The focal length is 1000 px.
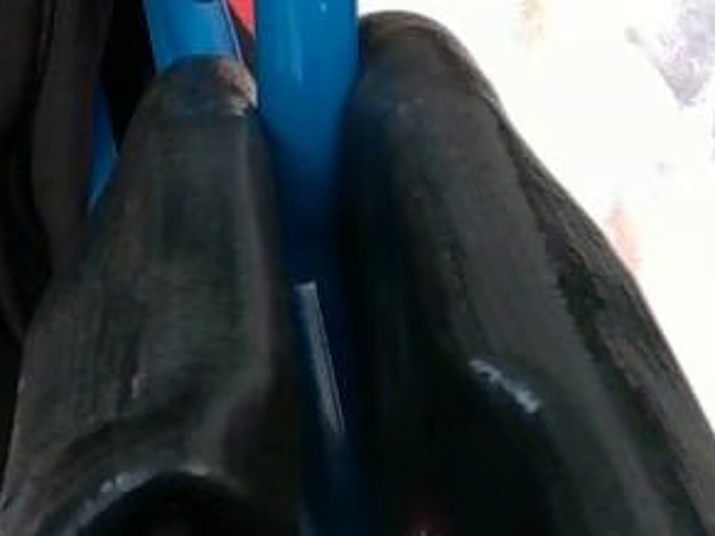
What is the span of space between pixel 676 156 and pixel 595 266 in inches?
41.10

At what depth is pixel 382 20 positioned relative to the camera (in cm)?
8.5

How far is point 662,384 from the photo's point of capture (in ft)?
0.226

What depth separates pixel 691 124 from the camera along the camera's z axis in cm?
107.4

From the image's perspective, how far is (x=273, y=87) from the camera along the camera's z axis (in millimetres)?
78

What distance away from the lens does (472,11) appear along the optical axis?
1122mm

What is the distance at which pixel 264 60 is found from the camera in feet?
0.256

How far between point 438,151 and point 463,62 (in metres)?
0.015

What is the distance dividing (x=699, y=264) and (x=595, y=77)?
0.746 ft

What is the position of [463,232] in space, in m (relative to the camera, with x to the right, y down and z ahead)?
(0.007, -0.002, 0.065)

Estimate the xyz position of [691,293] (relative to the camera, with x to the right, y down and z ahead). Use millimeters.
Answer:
(312, 21, 996)

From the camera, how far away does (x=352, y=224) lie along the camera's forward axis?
0.252 feet

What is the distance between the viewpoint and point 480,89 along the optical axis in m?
0.078

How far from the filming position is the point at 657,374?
0.068 meters

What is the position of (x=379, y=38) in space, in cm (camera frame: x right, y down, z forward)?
(0.2, -1.9, 8.2)
